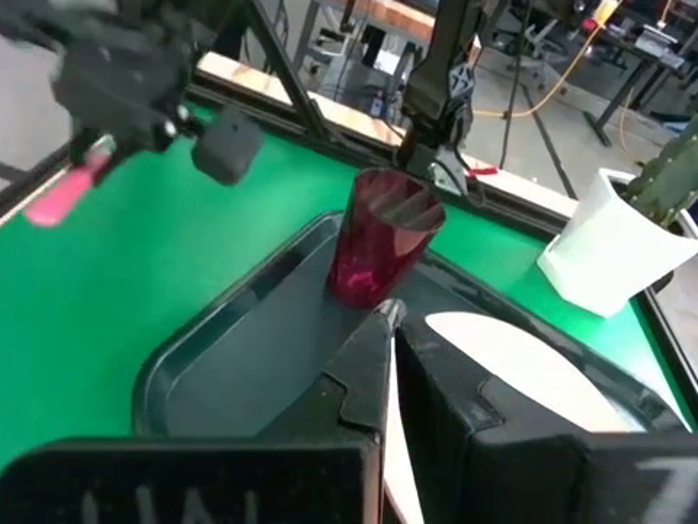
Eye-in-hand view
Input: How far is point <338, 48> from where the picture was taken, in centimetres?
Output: approx. 263.9 centimetres
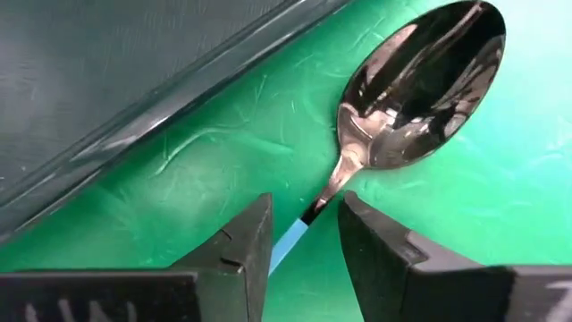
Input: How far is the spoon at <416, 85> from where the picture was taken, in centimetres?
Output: approx. 10.4 centimetres
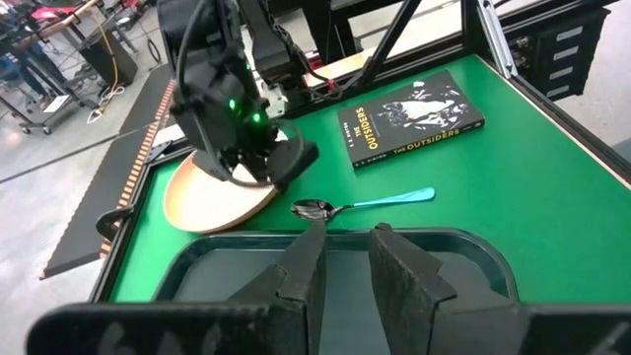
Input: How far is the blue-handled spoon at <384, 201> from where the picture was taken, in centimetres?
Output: approx. 48.1 centimetres
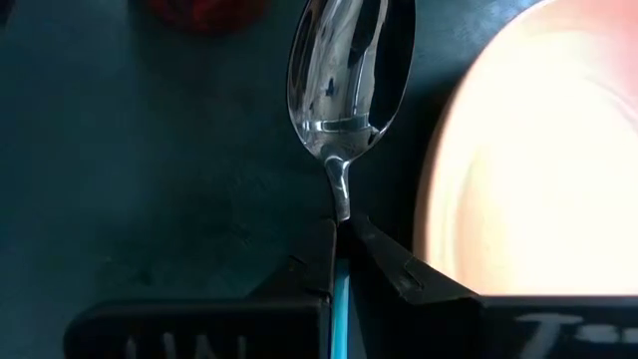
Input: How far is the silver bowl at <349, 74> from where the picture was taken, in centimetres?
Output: approx. 10.6 centimetres
